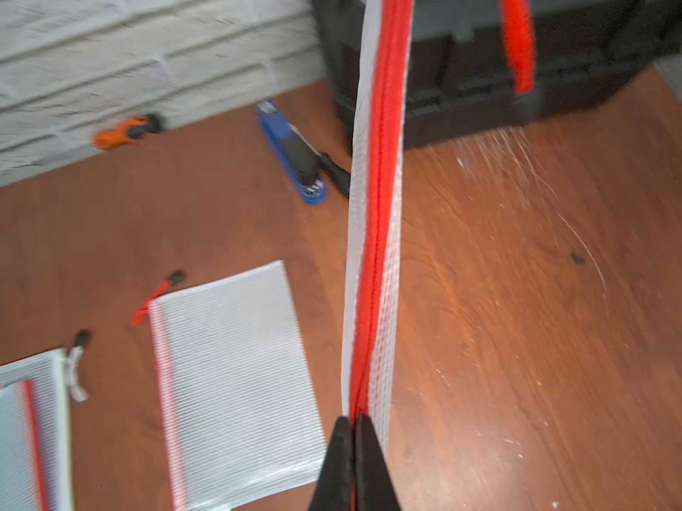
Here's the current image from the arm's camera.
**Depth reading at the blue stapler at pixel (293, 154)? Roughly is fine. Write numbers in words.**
thirty-seven centimetres

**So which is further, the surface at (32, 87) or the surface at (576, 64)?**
the surface at (32, 87)

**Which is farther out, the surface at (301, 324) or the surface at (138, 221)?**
the surface at (138, 221)

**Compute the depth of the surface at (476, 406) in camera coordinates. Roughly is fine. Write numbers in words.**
thirty-two centimetres

